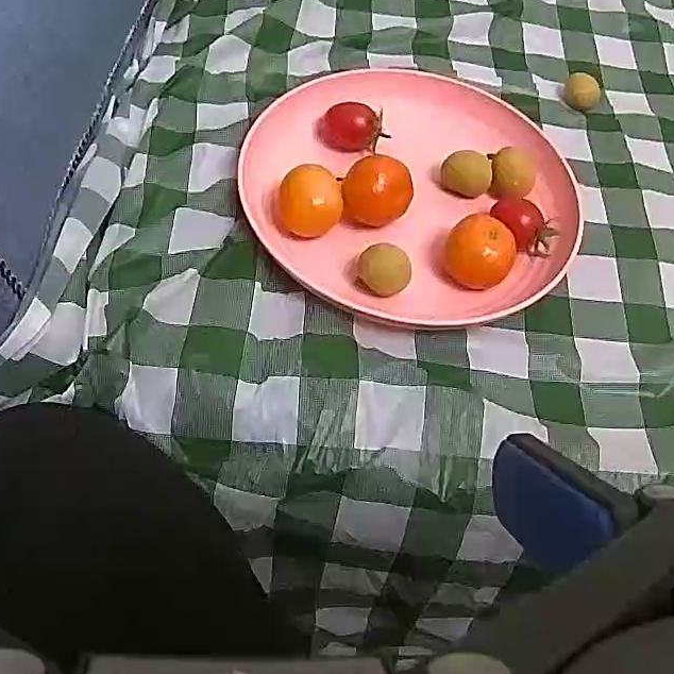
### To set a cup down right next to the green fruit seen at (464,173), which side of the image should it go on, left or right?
right

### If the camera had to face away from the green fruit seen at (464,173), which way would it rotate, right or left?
left

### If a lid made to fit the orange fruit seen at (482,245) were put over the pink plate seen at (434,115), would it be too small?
yes

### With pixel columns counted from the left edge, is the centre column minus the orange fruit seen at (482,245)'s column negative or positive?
negative

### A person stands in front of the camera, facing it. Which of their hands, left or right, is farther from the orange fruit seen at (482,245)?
right

